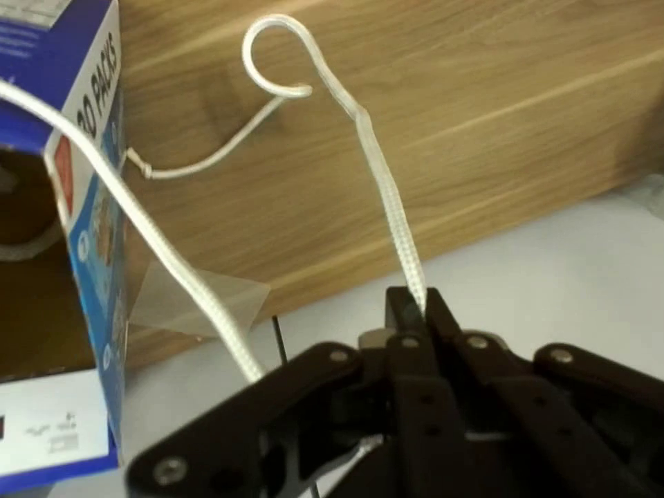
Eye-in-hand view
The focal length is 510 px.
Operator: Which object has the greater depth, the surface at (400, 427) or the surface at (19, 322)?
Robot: The surface at (19, 322).
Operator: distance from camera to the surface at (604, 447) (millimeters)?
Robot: 84 mm.
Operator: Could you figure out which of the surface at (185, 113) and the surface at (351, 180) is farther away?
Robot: The surface at (351, 180).
